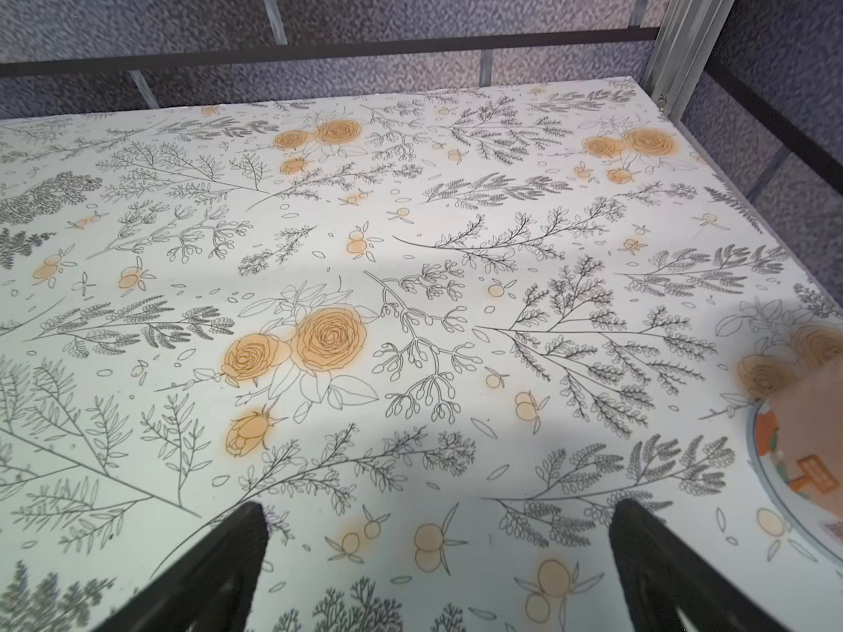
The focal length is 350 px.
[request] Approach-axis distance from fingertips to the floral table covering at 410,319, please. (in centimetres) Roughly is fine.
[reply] Roughly 11 cm ahead of the tips.
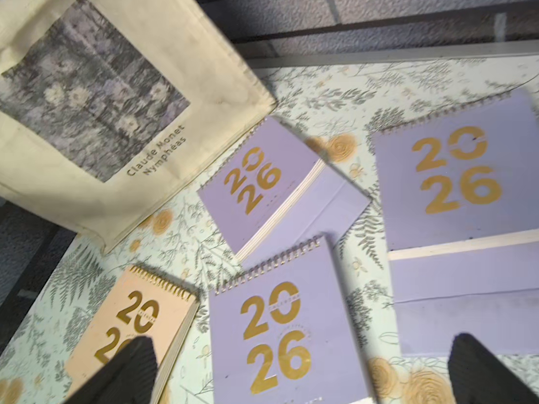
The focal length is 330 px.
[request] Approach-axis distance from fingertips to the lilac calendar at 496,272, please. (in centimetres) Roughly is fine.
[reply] Roughly 14 cm ahead of the tips.
